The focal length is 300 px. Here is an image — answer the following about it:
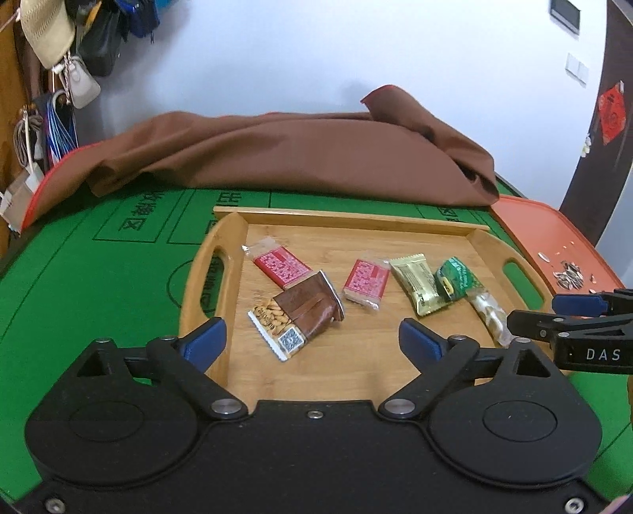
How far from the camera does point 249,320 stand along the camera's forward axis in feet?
0.766

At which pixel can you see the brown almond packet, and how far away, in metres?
[301, 312], 0.230 metres

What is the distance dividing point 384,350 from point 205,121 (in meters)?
0.407

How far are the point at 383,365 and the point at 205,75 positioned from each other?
94.0 cm

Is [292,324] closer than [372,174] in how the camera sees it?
Yes

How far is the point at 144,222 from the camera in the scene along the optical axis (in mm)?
345

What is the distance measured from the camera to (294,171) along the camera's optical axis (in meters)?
0.426

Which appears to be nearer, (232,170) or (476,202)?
(232,170)

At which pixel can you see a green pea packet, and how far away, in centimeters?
[457,279], 27.5 centimeters

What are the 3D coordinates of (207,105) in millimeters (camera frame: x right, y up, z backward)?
(-349, 468, -835)

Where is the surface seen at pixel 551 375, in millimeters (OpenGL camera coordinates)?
(71, -38, -61)

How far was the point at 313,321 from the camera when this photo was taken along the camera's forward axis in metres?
0.224

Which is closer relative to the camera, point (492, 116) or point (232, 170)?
point (232, 170)

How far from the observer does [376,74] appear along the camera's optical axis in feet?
2.663

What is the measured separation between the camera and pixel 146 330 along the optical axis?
0.719 feet

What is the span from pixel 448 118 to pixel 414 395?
3.542ft

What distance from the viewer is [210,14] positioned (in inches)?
25.40

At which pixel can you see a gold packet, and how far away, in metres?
(415, 283), 0.276 metres

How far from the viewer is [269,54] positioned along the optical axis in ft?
2.473

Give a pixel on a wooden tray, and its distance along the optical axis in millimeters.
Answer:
(356, 222), 357 millimeters

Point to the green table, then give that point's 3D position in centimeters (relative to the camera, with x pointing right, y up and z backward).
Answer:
[79, 277], at (-26.1, -3.1, -24.9)

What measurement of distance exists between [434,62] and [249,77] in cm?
61.1

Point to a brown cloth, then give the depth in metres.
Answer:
[297, 158], 0.428 metres
